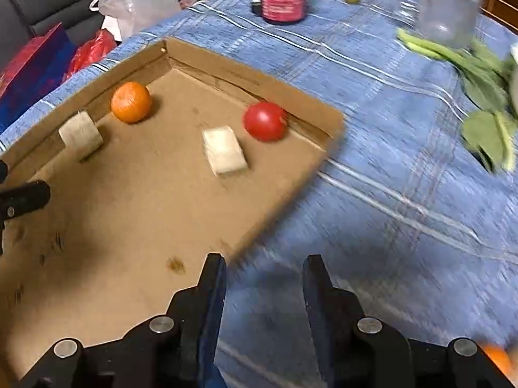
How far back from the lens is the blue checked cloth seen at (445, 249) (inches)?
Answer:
About 7.5 in.
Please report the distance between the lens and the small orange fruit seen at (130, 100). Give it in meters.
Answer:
0.249 m or so.
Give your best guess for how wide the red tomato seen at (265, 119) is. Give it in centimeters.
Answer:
My estimate is 3.3 cm.
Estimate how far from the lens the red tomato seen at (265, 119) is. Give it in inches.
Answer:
About 9.1 in.
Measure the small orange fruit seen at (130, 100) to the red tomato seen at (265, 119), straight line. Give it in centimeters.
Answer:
Estimated: 11.6 cm.
